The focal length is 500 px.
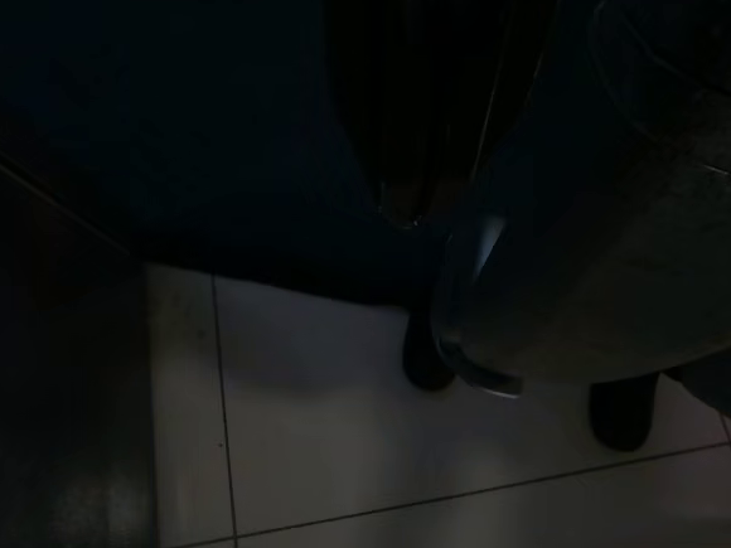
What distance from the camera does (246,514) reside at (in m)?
0.618

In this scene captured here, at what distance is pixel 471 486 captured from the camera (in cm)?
62.3

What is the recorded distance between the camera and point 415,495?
24.47 inches

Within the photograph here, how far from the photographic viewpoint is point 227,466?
24.78 inches

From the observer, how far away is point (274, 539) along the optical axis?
0.611m

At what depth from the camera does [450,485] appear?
2.047 ft
